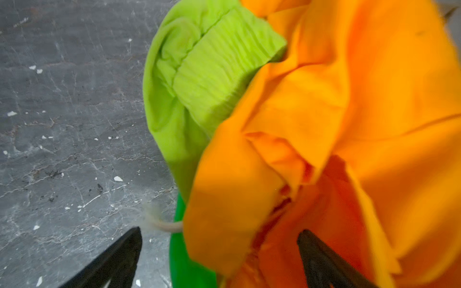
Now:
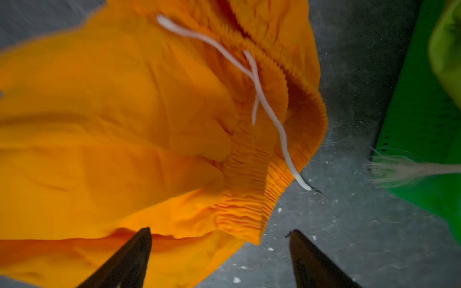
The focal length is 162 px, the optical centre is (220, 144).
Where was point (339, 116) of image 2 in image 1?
[158, 184]
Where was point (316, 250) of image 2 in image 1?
on the gripper
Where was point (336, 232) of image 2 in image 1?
out of view
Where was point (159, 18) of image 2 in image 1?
out of view
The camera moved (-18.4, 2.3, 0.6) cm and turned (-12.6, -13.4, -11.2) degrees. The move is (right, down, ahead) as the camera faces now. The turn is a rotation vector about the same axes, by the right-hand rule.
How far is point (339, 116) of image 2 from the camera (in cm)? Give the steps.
In image 1: (158, 184)
Lens distortion: small
Without the rotation = (158, 184) rotated by (12.6, 13.4, 11.2) degrees = (197, 138)
Parallax in x = 197 - 339 = -142 px
Pixels from centre = 197 - 220 = -23 px
Depth = (focal length · move right - pixels from centre · move ahead) / parallax = (162 · (-18.4) - (-23) · 0.6) / (-142) = (-2980.8 - (-13.8)) / (-142) = -2967 / (-142) = 20.9 cm
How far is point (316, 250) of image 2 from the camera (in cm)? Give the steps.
In image 1: it moves with the camera, so can't triangulate
Estimated depth ≈ 7.5 cm
